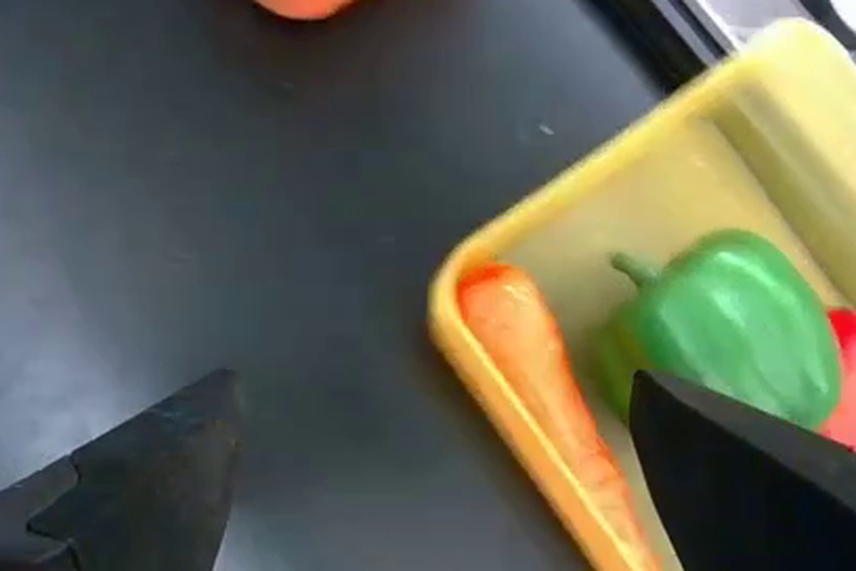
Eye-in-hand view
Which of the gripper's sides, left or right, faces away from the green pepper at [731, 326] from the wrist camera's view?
Left
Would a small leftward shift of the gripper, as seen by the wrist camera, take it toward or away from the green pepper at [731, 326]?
Away from
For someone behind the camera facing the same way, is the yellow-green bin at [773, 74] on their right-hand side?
Yes
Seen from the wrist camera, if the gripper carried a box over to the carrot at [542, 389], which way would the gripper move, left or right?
Right
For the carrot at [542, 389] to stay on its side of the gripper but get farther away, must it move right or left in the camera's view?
Right
